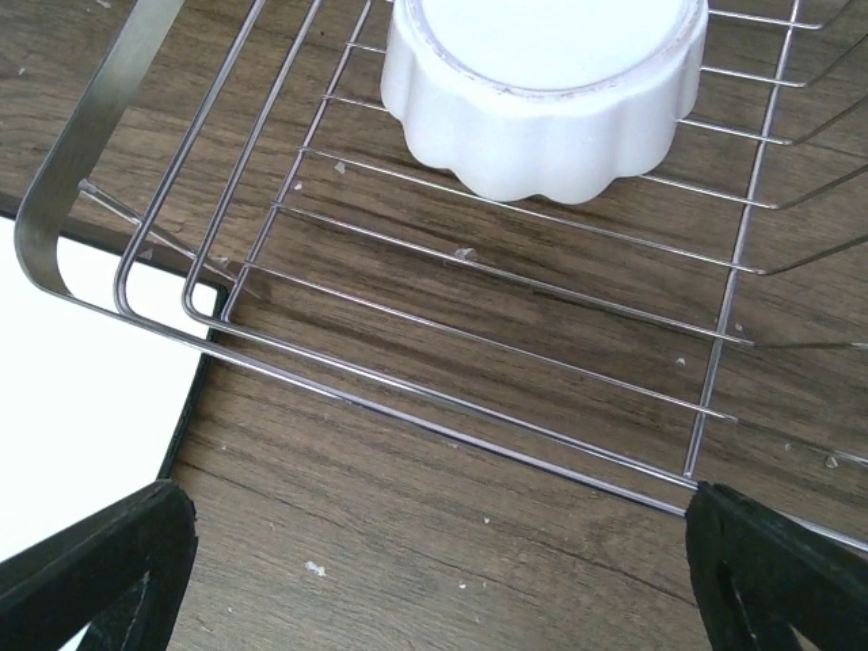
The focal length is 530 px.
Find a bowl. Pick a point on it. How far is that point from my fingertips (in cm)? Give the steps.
Where the fingertips would meet: pixel (440, 516), depth ≈ 9.5 cm
Bowl: pixel (543, 95), depth ≈ 18.5 cm
Ahead = object depth - fingertip depth = 18.5 - 9.5 = 9.0 cm
Right of the fingertips ≈ 3.8 cm
Down from the fingertips ≈ -11.5 cm
Distance = √(ahead² + right² + down²) = √(9.0² + 3.8² + (-11.5)²) = 15.1 cm
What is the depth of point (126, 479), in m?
0.232
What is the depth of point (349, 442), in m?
0.231
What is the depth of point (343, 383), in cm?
23.8
